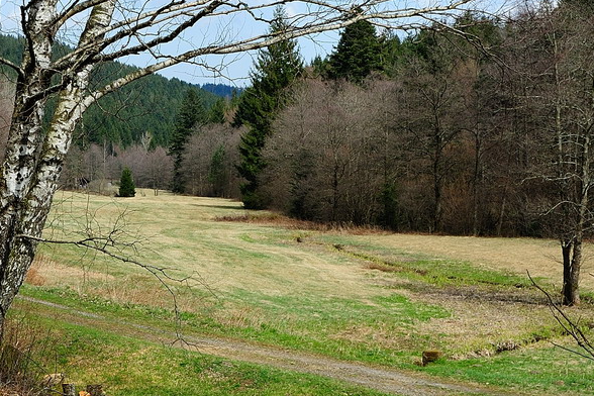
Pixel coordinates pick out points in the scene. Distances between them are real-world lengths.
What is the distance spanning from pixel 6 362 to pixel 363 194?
4403 cm

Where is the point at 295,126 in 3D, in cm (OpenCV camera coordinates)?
(-22, -525, 5412)

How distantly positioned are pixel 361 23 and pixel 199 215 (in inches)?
1987

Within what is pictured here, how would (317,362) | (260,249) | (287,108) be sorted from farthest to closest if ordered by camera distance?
1. (287,108)
2. (260,249)
3. (317,362)

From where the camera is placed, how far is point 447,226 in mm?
50375

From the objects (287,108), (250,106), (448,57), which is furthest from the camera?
(250,106)

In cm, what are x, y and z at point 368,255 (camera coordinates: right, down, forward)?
(358, 293, 3875)

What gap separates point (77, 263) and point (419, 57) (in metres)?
32.7

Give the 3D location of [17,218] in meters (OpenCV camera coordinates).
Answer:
(-2.69, 0.20, 6.86)

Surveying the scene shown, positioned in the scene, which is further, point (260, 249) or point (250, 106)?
point (250, 106)

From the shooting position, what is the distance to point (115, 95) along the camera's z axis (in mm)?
7446

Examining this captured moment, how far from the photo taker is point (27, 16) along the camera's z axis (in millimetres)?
6570

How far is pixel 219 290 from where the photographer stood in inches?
981

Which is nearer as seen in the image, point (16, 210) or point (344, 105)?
point (16, 210)

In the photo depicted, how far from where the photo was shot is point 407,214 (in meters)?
52.1

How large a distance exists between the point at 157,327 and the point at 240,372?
154 inches

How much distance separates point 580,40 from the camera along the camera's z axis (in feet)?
72.3

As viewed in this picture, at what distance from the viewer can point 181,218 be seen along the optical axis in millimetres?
52389

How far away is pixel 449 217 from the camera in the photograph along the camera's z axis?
1999 inches

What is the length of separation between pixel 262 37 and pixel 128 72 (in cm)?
150

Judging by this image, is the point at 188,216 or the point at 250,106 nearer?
the point at 188,216

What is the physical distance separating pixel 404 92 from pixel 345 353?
3465 centimetres

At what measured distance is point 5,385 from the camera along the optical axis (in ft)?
26.5
